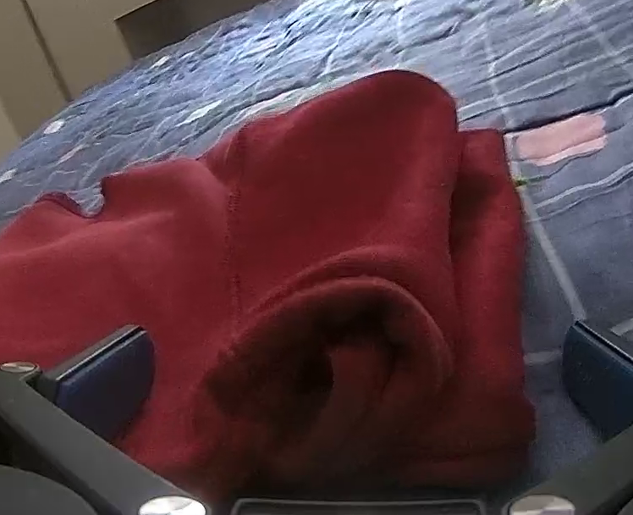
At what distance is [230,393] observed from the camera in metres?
0.13

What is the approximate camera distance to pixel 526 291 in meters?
0.17

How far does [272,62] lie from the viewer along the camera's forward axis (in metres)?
0.66

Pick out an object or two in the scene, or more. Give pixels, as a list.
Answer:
- garment (318, 273)

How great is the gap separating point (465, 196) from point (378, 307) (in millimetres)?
73

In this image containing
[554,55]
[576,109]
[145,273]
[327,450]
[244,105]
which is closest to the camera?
[327,450]

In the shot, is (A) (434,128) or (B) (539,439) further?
(A) (434,128)

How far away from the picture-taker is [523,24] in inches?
15.96

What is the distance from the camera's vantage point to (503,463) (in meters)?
0.12

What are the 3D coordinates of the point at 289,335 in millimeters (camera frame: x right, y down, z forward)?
(-5, 16, 126)

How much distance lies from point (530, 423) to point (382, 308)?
0.04 metres

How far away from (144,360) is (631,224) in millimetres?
138

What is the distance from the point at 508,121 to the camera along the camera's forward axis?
0.924 ft

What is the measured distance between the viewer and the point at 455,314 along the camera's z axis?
13.8 centimetres

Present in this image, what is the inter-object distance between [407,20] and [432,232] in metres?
0.45

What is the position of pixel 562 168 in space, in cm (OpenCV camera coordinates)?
(9.2, -3.2, 22.3)

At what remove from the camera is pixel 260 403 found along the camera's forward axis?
12.6cm

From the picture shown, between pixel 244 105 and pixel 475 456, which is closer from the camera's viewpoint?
pixel 475 456
